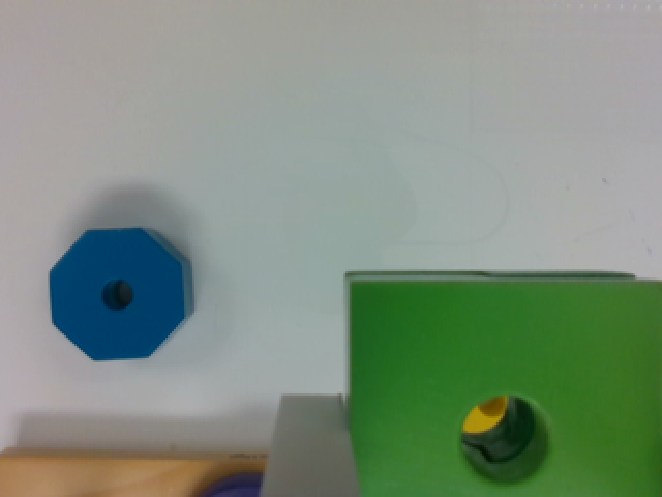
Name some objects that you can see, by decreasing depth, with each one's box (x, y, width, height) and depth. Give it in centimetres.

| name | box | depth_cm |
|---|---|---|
| blue octagonal block | [50, 228, 142, 132] | 35.8 |
| wooden board | [0, 449, 267, 48] | 34.8 |

